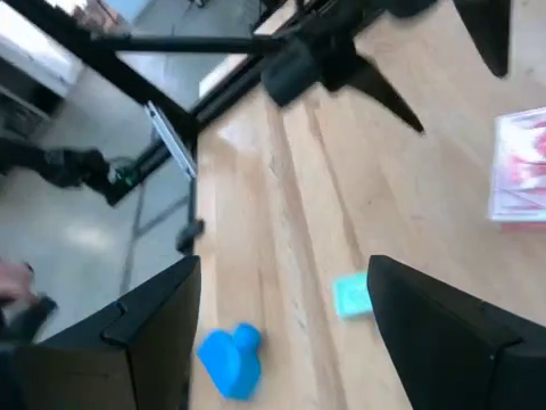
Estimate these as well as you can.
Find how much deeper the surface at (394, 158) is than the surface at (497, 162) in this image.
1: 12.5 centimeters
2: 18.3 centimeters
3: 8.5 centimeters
3
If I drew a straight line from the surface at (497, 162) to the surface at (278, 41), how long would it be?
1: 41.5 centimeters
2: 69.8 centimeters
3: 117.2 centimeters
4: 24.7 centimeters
1
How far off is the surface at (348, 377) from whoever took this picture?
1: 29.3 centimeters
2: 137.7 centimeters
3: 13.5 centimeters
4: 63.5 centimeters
1
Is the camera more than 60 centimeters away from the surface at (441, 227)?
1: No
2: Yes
1
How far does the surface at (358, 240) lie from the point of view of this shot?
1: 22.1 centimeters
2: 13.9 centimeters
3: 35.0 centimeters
3
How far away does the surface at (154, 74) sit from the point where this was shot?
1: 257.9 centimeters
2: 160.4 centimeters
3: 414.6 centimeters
3
